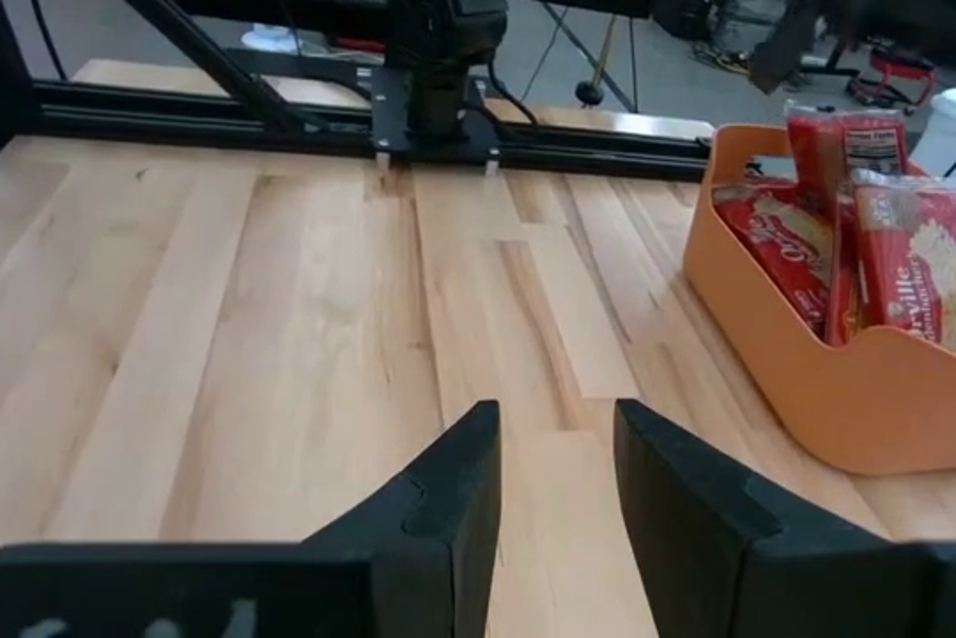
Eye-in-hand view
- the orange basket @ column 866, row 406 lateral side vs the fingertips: Right
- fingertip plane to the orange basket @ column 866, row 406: 18.7 centimeters
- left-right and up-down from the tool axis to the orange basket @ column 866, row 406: 19.0 centimeters right and 10.0 centimeters down
